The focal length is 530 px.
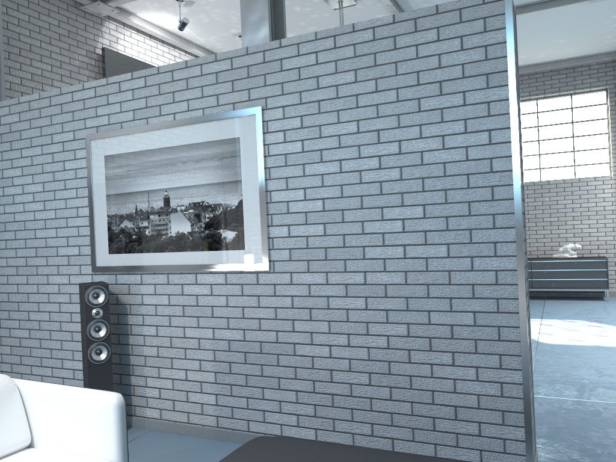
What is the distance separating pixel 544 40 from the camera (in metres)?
7.91

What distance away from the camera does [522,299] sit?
2.67m

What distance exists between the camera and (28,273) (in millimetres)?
4232

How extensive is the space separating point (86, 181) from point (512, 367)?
3.13 m

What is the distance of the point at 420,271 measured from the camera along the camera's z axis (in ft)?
9.50

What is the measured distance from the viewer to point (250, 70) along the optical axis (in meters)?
3.33

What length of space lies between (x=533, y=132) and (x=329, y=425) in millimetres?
8031

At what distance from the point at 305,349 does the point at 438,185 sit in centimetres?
124

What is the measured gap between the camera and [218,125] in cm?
342

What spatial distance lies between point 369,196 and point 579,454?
188 cm

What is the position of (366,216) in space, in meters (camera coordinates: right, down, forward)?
(0.33, -0.08, 3.02)

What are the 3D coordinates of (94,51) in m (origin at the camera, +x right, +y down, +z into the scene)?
(-2.42, -2.03, 6.03)

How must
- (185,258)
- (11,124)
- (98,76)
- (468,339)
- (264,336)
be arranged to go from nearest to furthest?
(468,339) → (264,336) → (185,258) → (11,124) → (98,76)

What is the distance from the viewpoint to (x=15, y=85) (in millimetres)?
5135

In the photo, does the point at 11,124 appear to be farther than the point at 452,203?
Yes

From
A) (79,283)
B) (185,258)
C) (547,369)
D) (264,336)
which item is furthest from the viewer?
(547,369)

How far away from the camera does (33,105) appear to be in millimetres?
4166

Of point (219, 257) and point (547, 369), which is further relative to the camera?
point (547, 369)

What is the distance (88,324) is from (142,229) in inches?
28.4

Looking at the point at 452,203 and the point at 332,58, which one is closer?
the point at 452,203

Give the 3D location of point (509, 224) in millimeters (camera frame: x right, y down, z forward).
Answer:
(1017, -35, 2697)

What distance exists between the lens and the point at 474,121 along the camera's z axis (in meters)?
2.76

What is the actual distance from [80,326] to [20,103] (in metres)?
1.83
